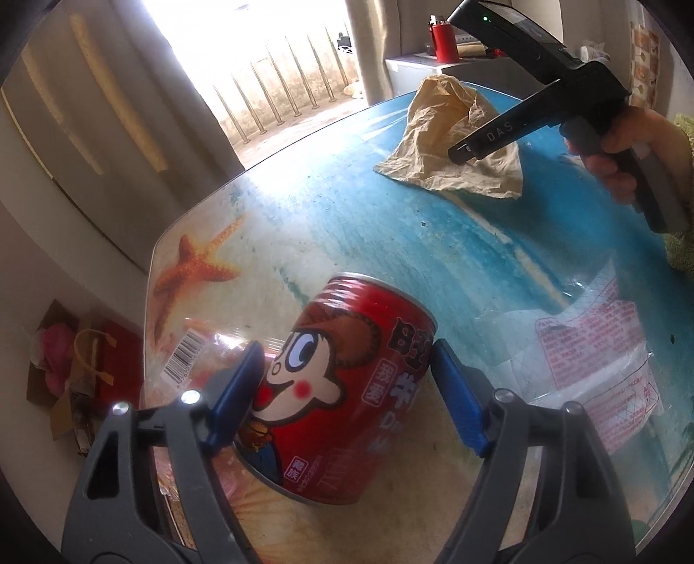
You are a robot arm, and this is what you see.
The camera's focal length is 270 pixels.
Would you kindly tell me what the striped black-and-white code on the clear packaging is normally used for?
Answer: Scanning to identify a product.
depth check: the barcode at pixel column 191, row 360 vs the red drink can at pixel column 343, row 386, which is farther
Answer: barcode
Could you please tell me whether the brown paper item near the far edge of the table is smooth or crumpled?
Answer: It is crumpled.
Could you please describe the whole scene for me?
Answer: A gripper with dark jaws is around a red can with a cartoon face, over a table printed with a beach design. Crumpled brown paper and clear plastic packaging lie on the table, and a hand at the right holds another black gripper-like device. Behind the table are curtains and a bright opening with railings outside.
